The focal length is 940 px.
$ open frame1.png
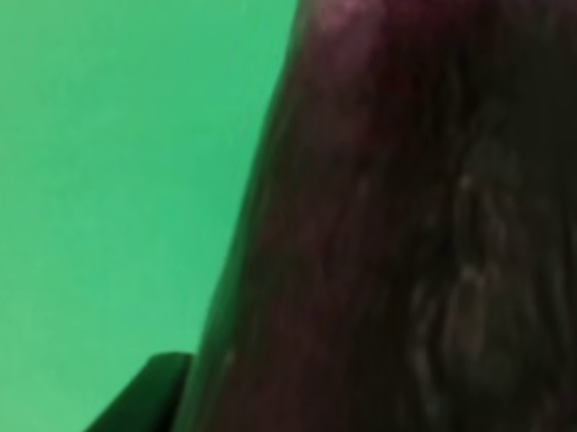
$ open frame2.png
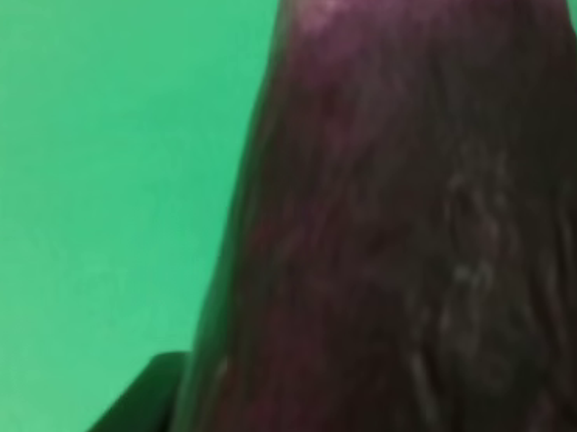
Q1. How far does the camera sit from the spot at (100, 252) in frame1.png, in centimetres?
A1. 34

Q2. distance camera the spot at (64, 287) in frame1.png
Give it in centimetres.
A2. 34

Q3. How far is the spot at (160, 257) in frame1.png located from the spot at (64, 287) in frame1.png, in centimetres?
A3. 3

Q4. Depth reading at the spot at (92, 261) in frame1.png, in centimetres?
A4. 34

